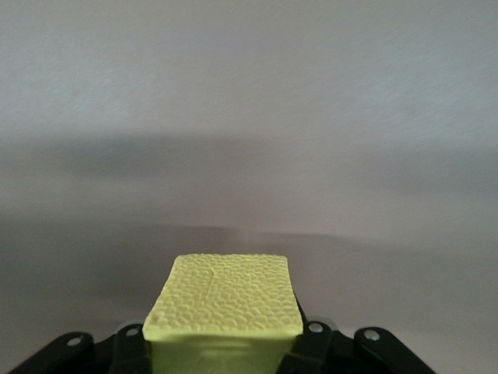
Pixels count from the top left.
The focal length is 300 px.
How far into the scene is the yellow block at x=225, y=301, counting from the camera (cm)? Roughly 11.8 centimetres
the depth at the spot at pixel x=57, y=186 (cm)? Roughly 23.3 centimetres
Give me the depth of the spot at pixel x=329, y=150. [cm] Roughly 20.9 centimetres
